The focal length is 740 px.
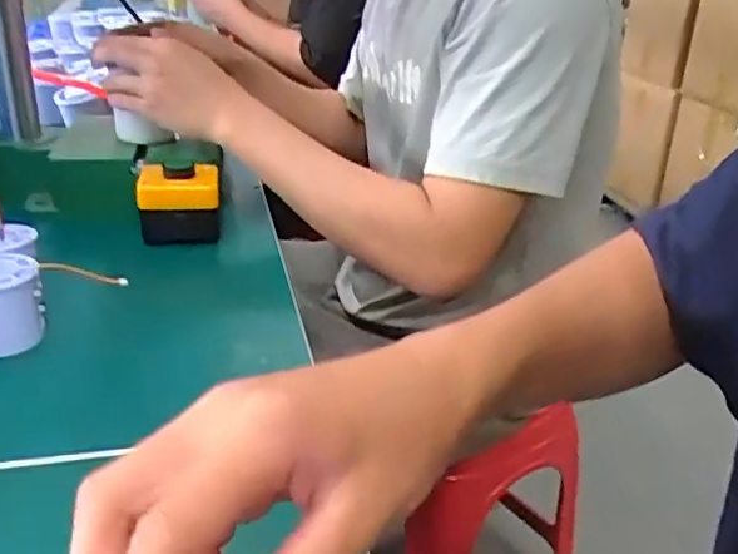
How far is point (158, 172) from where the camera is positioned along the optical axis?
684 mm

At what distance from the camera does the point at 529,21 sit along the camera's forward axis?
59.6 cm

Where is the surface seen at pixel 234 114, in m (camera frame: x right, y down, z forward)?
(-0.122, -0.148, 0.679)

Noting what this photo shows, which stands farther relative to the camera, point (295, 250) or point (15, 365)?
point (295, 250)

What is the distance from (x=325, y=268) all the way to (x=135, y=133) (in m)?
0.372

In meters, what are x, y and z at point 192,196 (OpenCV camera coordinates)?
(-0.157, -0.072, 0.662)

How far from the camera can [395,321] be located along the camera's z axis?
33.36 inches

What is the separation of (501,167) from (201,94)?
0.280 m

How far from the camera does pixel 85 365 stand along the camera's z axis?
0.545 m

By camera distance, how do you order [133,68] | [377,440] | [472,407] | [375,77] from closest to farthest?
[377,440] < [472,407] < [133,68] < [375,77]

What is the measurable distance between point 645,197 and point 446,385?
7.886 ft

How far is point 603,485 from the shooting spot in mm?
1020

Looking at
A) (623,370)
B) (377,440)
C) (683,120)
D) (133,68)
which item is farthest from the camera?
(683,120)

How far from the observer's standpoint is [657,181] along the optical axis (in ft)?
8.236

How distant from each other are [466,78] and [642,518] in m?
0.724

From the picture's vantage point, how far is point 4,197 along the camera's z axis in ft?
2.324

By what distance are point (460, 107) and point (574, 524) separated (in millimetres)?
672

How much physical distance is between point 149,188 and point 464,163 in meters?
0.274

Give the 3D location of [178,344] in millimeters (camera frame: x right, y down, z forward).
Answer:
(-142, 50, 556)

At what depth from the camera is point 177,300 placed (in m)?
0.578

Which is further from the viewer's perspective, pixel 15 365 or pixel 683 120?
pixel 683 120

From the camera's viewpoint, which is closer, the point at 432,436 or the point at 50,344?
the point at 432,436

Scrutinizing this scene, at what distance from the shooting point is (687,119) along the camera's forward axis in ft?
8.069
